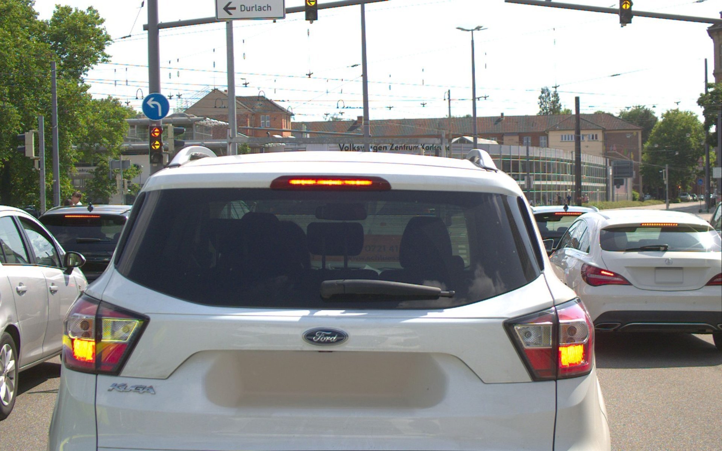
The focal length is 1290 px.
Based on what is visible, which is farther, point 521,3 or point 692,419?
point 521,3

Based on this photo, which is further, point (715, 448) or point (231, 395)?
point (715, 448)

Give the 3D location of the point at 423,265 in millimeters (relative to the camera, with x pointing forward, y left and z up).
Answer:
(3576, -180, -123)

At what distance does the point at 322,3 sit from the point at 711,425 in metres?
19.9

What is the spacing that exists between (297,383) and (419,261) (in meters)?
0.48

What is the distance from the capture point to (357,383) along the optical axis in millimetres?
3675

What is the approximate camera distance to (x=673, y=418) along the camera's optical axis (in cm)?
920

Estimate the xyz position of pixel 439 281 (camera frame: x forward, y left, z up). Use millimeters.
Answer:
(3614, -228, -168)

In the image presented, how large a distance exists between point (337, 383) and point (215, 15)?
24747mm

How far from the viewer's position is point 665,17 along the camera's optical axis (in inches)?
1112

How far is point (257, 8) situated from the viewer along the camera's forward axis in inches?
1092

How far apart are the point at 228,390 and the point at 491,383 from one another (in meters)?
0.75

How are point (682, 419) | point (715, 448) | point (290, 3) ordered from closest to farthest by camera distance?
point (715, 448)
point (682, 419)
point (290, 3)

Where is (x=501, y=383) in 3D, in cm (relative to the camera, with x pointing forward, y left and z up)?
(362, -40, -45)

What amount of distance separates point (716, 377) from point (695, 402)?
1.50 m

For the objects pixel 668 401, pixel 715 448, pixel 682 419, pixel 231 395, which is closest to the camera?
pixel 231 395

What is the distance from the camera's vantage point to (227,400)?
11.2 feet

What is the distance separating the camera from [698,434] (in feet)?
27.9

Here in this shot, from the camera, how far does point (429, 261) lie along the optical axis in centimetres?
364

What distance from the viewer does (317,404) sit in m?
3.60

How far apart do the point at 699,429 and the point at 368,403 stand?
5.75 m

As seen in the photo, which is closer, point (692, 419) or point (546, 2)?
point (692, 419)

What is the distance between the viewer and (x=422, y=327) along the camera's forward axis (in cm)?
356
